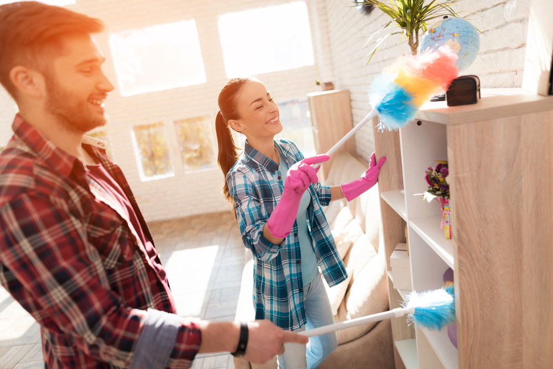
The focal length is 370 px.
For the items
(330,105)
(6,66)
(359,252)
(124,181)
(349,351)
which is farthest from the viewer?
(330,105)

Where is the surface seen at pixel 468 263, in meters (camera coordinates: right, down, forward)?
(0.52, 0.21, 0.99)

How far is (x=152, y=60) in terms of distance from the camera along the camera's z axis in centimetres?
580

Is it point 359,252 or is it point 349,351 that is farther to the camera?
point 359,252

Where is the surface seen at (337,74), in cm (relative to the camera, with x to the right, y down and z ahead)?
(83, -150, 501)

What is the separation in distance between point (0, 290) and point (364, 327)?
448 centimetres

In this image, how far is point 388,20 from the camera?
7.66 ft

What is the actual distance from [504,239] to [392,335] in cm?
113

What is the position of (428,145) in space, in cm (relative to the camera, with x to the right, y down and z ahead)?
(54, -14, 131)

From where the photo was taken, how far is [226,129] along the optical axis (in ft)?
5.98

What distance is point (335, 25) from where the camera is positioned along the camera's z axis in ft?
14.8

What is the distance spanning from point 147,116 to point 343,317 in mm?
4809

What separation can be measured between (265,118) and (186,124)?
465 cm

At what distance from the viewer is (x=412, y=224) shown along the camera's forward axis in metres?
1.31

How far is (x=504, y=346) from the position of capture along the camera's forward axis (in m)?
1.04

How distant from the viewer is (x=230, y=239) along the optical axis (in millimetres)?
4887

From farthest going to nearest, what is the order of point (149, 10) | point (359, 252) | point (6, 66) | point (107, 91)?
point (149, 10) → point (359, 252) → point (107, 91) → point (6, 66)

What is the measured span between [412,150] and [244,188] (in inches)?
25.8

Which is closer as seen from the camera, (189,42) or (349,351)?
(349,351)

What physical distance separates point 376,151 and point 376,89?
0.50 m

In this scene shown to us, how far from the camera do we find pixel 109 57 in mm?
5633

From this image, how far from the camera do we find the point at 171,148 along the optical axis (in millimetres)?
6027
